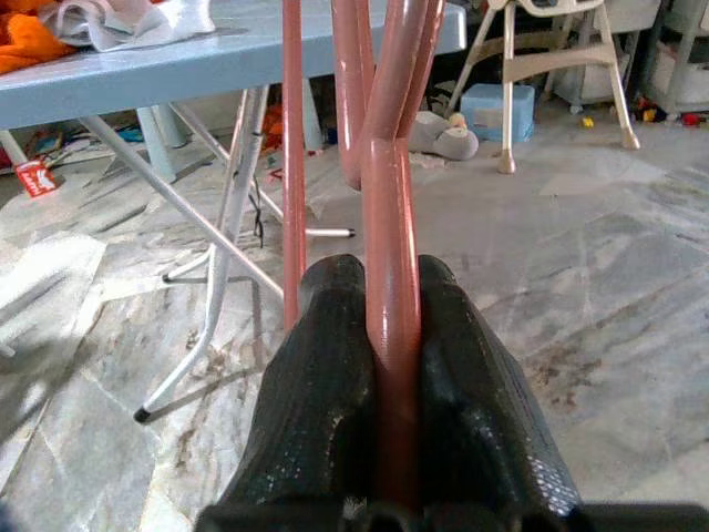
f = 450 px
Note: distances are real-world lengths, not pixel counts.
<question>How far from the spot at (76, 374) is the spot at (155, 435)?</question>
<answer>Roughly 32.6cm.</answer>
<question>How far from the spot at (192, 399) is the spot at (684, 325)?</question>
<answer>Roughly 114.9cm.</answer>
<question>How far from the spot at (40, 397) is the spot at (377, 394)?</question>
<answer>Roughly 130.4cm.</answer>
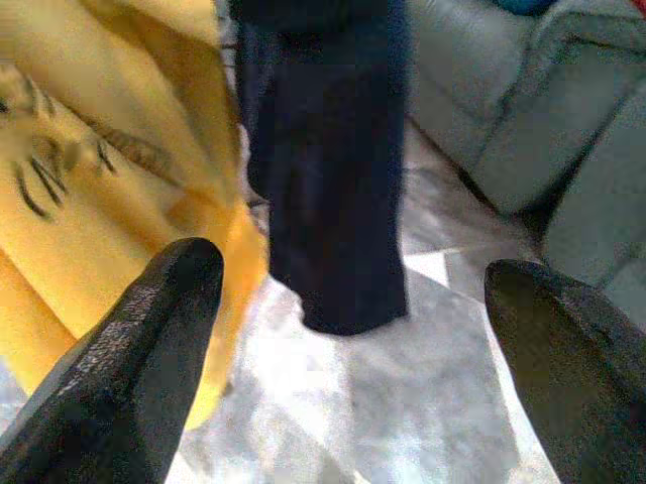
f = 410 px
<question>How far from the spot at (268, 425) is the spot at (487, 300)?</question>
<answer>Roughly 72.1cm.</answer>
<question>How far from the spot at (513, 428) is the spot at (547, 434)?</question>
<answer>Roughly 84.2cm.</answer>
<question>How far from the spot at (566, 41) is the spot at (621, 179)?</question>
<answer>Roughly 29.3cm.</answer>
